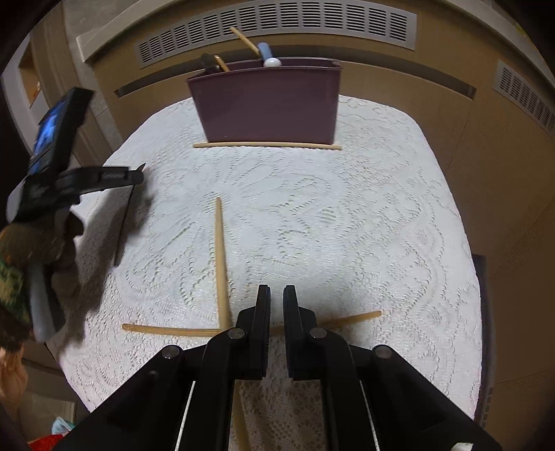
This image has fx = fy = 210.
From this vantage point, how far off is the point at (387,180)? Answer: about 20.8 cm
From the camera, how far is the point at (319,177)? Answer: about 21.7 cm
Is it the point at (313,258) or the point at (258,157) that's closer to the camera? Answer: the point at (313,258)
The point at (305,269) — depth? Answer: about 16.0 cm
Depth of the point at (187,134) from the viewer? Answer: about 31.2 cm
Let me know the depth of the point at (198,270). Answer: about 16.7 cm
